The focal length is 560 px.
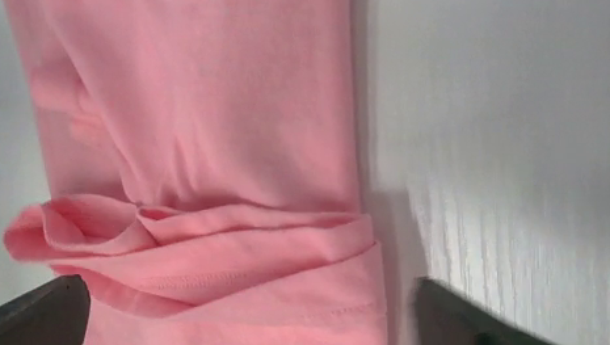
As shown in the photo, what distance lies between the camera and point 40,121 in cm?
31.3

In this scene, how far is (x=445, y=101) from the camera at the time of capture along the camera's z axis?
0.183 meters

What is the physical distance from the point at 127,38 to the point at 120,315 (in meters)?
0.145

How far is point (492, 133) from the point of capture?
176mm

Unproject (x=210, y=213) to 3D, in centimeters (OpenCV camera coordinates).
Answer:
(-3.7, 1.6, 22.0)

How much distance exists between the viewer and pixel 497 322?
0.357ft

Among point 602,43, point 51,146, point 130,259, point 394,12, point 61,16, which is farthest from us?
point 51,146

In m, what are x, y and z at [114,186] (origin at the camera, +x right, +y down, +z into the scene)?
(-0.093, 0.007, 0.268)

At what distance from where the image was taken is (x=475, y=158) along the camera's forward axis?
0.181 meters

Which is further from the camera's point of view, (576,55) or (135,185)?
(135,185)

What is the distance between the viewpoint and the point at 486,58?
17.3 cm

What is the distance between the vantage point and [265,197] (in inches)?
8.37

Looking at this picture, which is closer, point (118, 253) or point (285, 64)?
point (285, 64)

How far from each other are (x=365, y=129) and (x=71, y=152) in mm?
174

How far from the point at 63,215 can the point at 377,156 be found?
0.542 feet

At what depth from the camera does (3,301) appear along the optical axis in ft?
1.300

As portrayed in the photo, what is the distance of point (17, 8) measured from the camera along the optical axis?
0.306 m

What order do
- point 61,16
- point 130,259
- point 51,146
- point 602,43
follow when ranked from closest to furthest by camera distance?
point 602,43
point 130,259
point 61,16
point 51,146

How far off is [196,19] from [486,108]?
0.368 ft

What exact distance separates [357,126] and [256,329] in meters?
0.093

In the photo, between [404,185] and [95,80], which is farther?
[95,80]

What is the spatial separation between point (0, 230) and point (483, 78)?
1.108ft

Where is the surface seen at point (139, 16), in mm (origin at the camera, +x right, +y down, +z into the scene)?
(-71, -66, 242)
